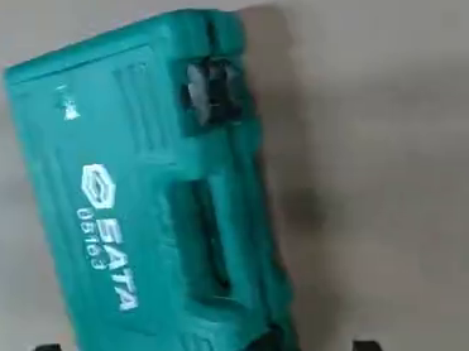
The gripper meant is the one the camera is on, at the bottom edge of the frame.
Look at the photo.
For the fingertips to be even with the closed toolbox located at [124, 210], the arm must advance twenty-six centimetres.
For alignment with the closed toolbox, the direction of travel is left.
